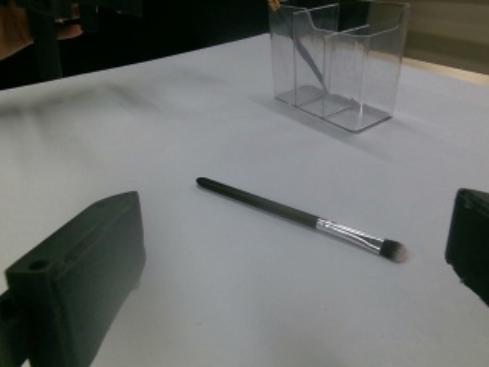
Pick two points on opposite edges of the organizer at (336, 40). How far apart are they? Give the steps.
Real span ≈ 12.9 cm
Opposite edges: (273, 64), (399, 67)
Span in pixels = sqrt((399 - 273)^2 + (67 - 64)^2) = 126 px
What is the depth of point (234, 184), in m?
0.254
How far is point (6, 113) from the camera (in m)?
0.408
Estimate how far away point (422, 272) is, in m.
0.175
